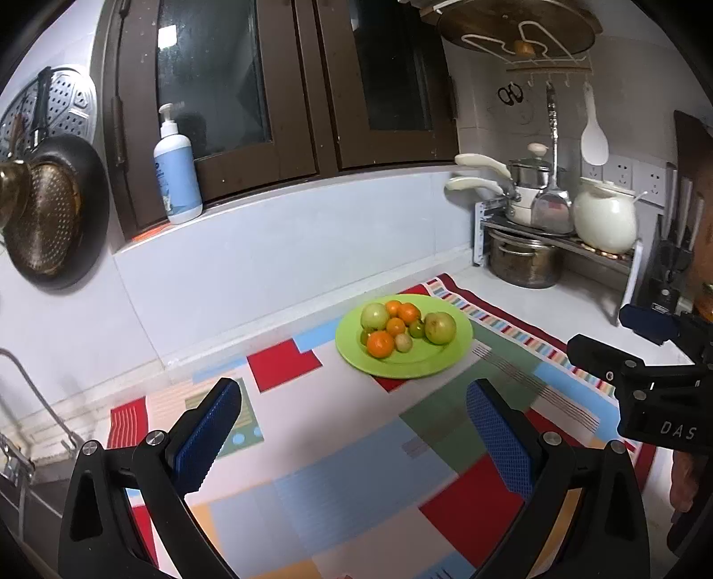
Input: How much extra depth does the point at (399, 157) have over the point at (430, 380)?
A: 18 centimetres
B: 25 centimetres
C: 36 centimetres
D: 12 centimetres
Output: A
Input: The point at (378, 458) nearer to the lens than the point at (275, 90)?
A: No
B: Yes
Output: B
Input: How far is it from the point at (450, 381) over to the point at (430, 380)?
Output: 3 centimetres
Input: Depth estimate for the point at (408, 143), please.
A: 53 centimetres
B: 97 centimetres
Output: A
Input: Depth check: is the point at (370, 148) in front of the point at (450, 381) from the camera's point of view?
A: No
B: Yes
Output: A
Input: Judging from the image, how far is the point at (408, 143) from the point at (275, 90)?
A: 130 centimetres
B: 266 centimetres
C: 63 centimetres
D: 31 centimetres
Output: D
Input: Find the distance between the point at (399, 157) and the point at (370, 148).
A: 11 centimetres
B: 15 centimetres
C: 8 centimetres
D: 5 centimetres
Output: C
